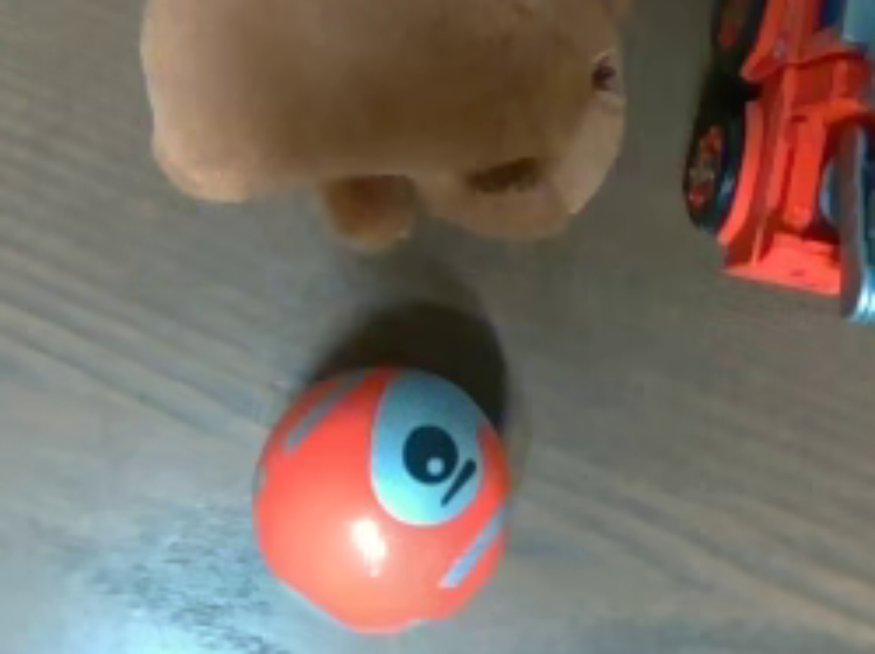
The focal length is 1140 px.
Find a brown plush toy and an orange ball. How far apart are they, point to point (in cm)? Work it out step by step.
Brown plush toy: at (386, 15), depth ≈ 21.4 cm
Orange ball: at (379, 494), depth ≈ 23.5 cm
Gap in the image plane ≈ 9.5 cm
Depth gap = 23.5 - 21.4 = 2.1 cm
Straight-line distance = √(gap in the image plane² + depth gap²) = √(9.5² + 2.1²) = 9.7 cm
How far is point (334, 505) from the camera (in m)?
0.237
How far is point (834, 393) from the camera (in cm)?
30.2
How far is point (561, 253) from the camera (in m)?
0.301
